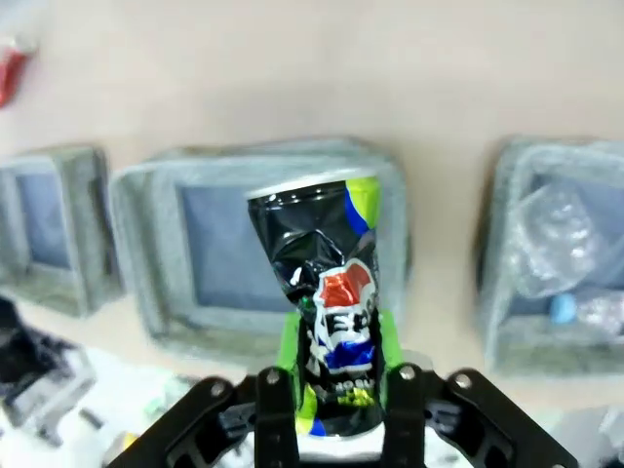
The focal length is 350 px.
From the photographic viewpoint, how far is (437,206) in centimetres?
33.9

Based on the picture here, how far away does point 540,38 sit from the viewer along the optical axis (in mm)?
257

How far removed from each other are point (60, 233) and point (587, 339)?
74.7 cm

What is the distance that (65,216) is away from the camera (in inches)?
13.62

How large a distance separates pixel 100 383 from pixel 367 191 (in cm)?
79.8

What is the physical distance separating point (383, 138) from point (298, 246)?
0.249m

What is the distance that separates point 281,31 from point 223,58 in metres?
0.068

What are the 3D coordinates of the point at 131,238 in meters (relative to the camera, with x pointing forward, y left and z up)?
(0.356, 0.194, 0.005)

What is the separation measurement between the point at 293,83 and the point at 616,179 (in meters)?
0.354

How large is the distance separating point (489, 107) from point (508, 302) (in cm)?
20.4

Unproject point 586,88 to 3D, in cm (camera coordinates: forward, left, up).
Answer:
(25.9, -28.1, 15.7)

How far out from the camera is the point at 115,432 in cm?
59.8

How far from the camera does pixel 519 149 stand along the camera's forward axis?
0.841 ft

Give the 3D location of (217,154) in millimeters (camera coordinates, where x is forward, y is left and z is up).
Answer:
(372, 99, 96)

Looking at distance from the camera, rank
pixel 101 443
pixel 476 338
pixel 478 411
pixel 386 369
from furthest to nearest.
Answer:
1. pixel 101 443
2. pixel 476 338
3. pixel 386 369
4. pixel 478 411

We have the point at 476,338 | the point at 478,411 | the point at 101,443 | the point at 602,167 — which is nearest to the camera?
the point at 478,411

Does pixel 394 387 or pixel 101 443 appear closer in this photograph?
pixel 394 387

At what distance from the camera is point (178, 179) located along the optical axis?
381 millimetres

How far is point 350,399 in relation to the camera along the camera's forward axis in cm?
12.8

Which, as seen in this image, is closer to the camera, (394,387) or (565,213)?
(394,387)

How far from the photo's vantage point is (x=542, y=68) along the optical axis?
26.7 cm

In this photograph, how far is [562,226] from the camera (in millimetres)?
296
